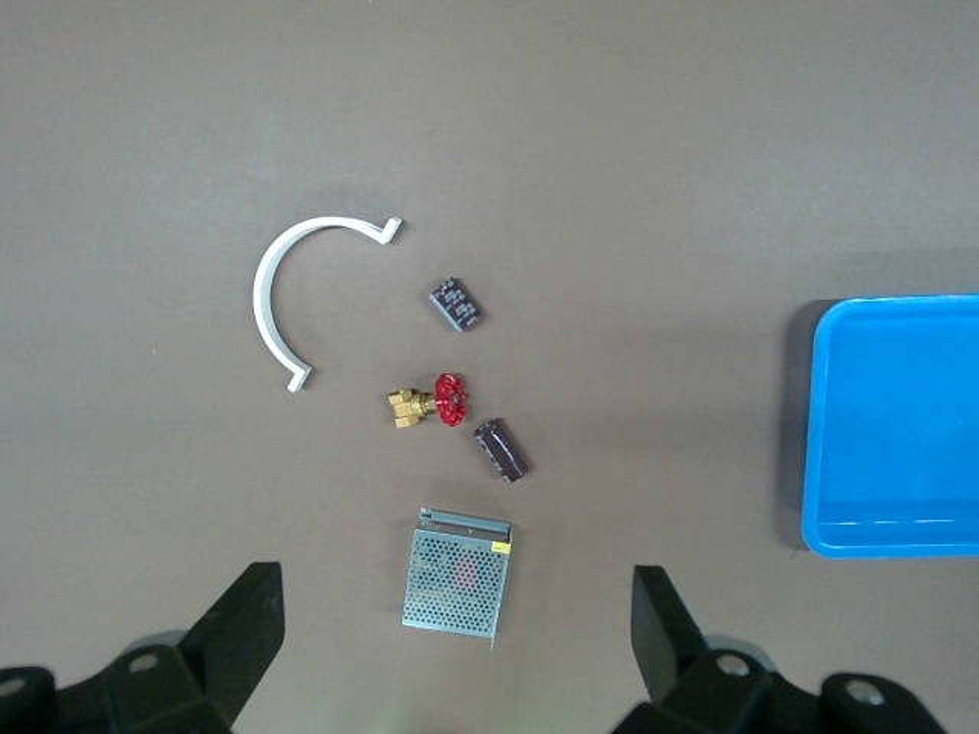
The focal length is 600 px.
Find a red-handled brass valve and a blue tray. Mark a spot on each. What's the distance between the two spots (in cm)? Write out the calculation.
Red-handled brass valve: at (409, 404), depth ≈ 58.7 cm
Blue tray: at (892, 457), depth ≈ 60.7 cm
Difference across the image ≈ 49.9 cm
Depth difference = 60.7 − 58.7 = 2.0 cm
Distance = √(difference across the image² + depth difference²) = √(49.9² + 2.0²) = 49.9 cm
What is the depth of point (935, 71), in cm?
54.2
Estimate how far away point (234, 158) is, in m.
0.57
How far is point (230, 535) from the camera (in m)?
0.64
